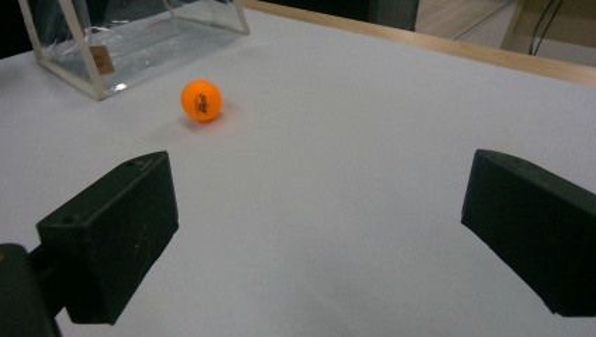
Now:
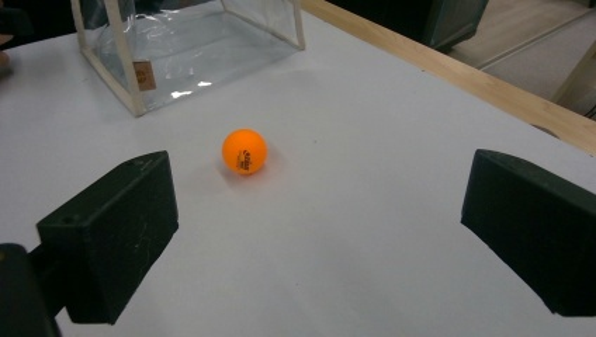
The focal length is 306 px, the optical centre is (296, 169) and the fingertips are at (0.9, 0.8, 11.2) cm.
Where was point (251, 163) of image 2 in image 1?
[208, 106]
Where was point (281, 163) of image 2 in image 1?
[238, 111]
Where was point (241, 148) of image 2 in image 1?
[196, 93]
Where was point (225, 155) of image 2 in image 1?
[184, 104]
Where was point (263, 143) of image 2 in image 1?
[217, 91]
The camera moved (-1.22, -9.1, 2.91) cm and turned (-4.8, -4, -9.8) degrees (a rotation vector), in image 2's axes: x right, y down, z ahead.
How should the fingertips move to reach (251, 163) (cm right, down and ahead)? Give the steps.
In image 1: (208, 106)
Lens distortion: small
Without the rotation = (208, 106) rotated by (4.8, 4, 9.8) degrees = (243, 68)
Disparity in y = 68 − 163 = -95 px
Pixels from centre = 68 − 169 = -101 px
Depth = (focal length × move down − pixels from centre × move ahead) ÷ disparity = (306 × (-9.1) − (-101) × 2.91) ÷ (-95) = (-2784.6 − (-293.91)) ÷ (-95) = -2490.69 ÷ (-95) = 26.2 cm
Right of the camera = (x − centre x) × depth ÷ focal length = (251 − 296) × 26.2 ÷ 306 = -3.9 cm
Down from the camera = (y − centre y) × depth ÷ focal length = (163 − 169) × 26.2 ÷ 306 = -0.5 cm
From the fingertips = (right, down, depth) − fingertips = (-3.9, -0.5, 26.2) − (0.9, 0.8, 11.2) = (-4.8, -1.3, 15.0) cm
Would closing now pinch that exact spot? no
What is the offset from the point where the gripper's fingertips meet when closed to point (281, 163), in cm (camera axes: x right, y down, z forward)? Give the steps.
In image 1: (238, 111)
Lens distortion: small
Without the rotation = (238, 111) rotated by (4.8, 4, 9.8) degrees = (272, 77)
Disparity in y = 77 − 163 = -86 px
Pixels from centre = 77 − 169 = -92 px
Depth = (focal length × move down − pixels from centre × move ahead) ÷ disparity = (306 × (-9.1) − (-92) × 2.91) ÷ (-86) = (-2784.6 − (-267.72)) ÷ (-86) = -2516.88 ÷ (-86) = 29.3 cm
Right of the camera = (x − centre x) × depth ÷ focal length = (281 − 296) × 29.3 ÷ 306 = -1.4 cm
Down from the camera = (y − centre y) × depth ÷ focal length = (163 − 169) × 29.3 ÷ 306 = -0.6 cm
From the fingertips = (right, down, depth) − fingertips = (-1.4, -0.6, 29.3) − (0.9, 0.8, 11.2) = (-2.3, -1.4, 18.1) cm
Would closing now pinch that exact spot? no
